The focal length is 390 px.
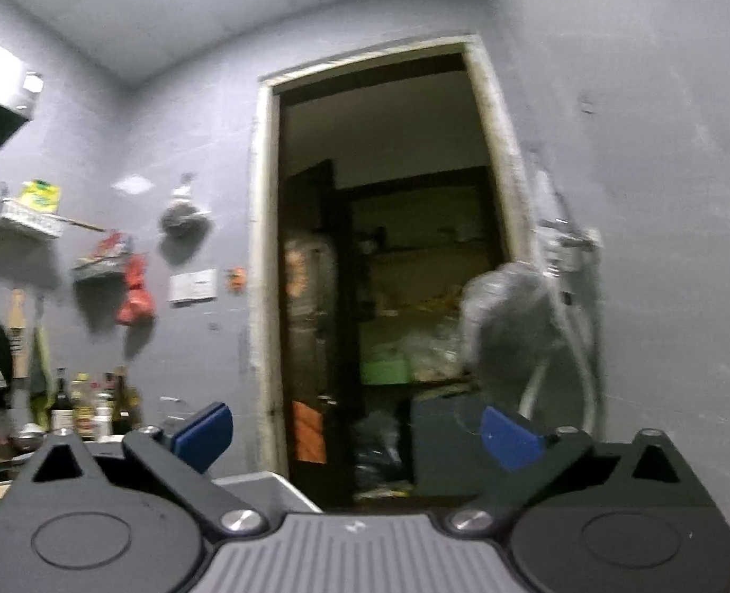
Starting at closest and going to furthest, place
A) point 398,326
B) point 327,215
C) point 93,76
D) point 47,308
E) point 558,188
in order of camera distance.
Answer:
point 558,188 < point 47,308 < point 93,76 < point 327,215 < point 398,326

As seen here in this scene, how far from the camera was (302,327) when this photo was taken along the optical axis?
1892 millimetres

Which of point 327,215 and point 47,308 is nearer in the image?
point 47,308

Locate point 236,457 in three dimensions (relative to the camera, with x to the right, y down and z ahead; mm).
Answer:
(-371, 463, 1024)

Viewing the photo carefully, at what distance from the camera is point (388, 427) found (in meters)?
1.972

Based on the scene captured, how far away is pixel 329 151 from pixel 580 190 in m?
1.611

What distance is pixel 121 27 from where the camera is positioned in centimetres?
112.7

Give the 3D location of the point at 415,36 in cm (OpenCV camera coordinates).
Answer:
(17.7, -89.3, 113.0)

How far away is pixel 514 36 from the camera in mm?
967

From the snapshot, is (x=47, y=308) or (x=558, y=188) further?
(x=47, y=308)

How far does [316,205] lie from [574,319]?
146.3 centimetres

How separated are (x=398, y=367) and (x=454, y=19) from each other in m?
1.717

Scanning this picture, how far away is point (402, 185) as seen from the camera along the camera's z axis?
2.360 metres

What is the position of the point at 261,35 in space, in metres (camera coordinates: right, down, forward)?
(-0.416, -1.068, 1.309)

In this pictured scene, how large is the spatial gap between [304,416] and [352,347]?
0.469 m

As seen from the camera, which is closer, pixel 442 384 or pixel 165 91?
pixel 165 91

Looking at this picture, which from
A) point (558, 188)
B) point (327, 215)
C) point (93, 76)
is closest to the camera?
point (558, 188)

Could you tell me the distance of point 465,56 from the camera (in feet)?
3.665

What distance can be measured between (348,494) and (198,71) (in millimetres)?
2020

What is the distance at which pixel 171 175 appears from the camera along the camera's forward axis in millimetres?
1264

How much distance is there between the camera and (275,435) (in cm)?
104.7

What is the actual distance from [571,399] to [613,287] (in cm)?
28.0

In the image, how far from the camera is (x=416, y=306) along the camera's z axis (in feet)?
7.432
